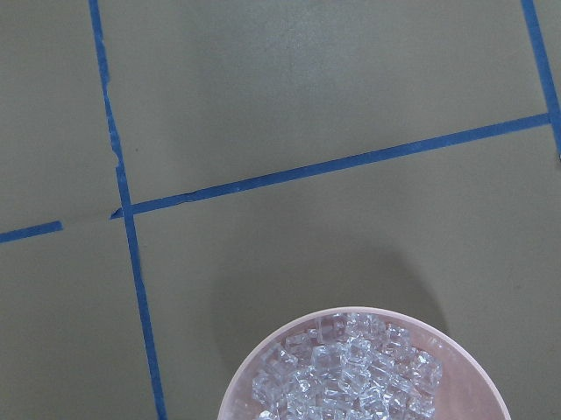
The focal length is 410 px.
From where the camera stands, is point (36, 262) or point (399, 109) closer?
point (399, 109)

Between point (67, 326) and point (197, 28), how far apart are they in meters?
0.326

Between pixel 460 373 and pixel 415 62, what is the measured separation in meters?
0.266

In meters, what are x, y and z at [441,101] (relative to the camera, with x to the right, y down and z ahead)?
(0.145, -0.097, 0.368)

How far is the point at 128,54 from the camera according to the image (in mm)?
409

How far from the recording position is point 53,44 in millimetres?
421

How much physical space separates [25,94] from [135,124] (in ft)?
0.420

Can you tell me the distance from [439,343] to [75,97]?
0.405 metres

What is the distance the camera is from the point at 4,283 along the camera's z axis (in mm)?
418

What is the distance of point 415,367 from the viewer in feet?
1.061

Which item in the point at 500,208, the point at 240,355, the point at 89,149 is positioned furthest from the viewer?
the point at 89,149

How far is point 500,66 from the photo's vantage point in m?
0.362

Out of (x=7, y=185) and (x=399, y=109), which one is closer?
(x=399, y=109)

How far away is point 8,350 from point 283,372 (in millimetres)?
298

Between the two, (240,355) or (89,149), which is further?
(89,149)

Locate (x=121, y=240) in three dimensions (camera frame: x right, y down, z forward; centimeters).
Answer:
(-15.9, 3.1, 40.3)

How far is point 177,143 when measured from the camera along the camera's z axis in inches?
15.70

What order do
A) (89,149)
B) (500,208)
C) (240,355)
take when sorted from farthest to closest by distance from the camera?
(89,149) → (240,355) → (500,208)

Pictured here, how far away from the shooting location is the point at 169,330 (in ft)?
1.291

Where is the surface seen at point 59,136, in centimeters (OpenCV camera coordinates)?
(-22.8, -7.5, 41.6)

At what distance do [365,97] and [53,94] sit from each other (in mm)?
317

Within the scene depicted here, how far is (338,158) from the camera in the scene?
378mm

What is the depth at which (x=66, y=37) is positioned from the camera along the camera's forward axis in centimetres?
41.9
